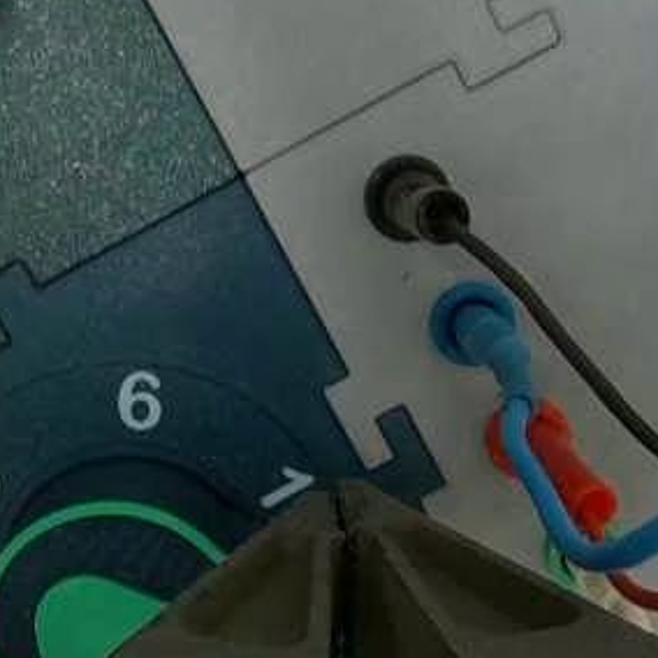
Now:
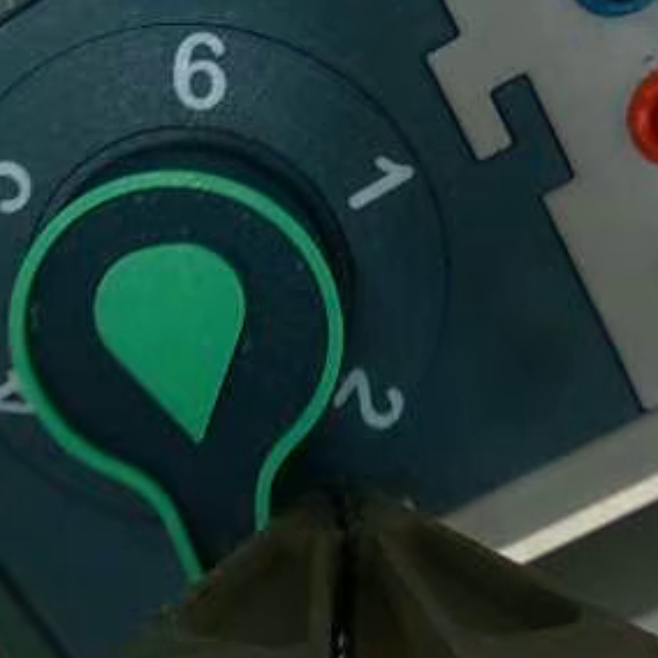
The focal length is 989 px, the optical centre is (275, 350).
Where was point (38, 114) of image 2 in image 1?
[6, 431]
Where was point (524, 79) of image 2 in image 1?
[402, 409]
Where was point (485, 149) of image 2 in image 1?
[372, 461]
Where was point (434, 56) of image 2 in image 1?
[330, 391]
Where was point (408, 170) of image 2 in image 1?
[309, 477]
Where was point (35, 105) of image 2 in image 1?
[5, 424]
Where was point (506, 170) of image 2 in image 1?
[390, 477]
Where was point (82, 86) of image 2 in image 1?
[43, 411]
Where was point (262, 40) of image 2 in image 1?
[191, 377]
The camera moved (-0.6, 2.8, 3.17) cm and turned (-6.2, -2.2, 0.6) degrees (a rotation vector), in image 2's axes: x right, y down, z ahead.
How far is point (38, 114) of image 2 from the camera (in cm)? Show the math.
Same point in image 1: (6, 431)
Lens distortion: small
Corrected for the turn = (6, 431) rotated by (6.2, 2.2, -0.6) degrees = (47, 326)
Parallax in y = 326 − 114 = 212 px
Pixels from centre = 326 − 350 = -24 px
Depth = (focal length × move down − pixels from centre × move ahead) ÷ parallax = (989 × 2.8 − (-24) × 3.17) ÷ 212 = (2769.2 − (-76.08)) ÷ 212 = 2845.28 ÷ 212 = 13.4 cm
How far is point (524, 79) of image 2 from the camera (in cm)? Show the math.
Same point in image 1: (402, 409)
Lens distortion: small
Corrected for the turn = (402, 409) rotated by (6.2, 2.2, -0.6) degrees = (441, 300)
Parallax in y = 300 − 79 = 221 px
Pixels from centre = 300 − 350 = -50 px
Depth = (focal length × move down − pixels from centre × move ahead) ÷ parallax = (989 × 2.8 − (-50) × 3.17) ÷ 221 = (2769.2 − (-158.5)) ÷ 221 = 2927.7 ÷ 221 = 13.2 cm
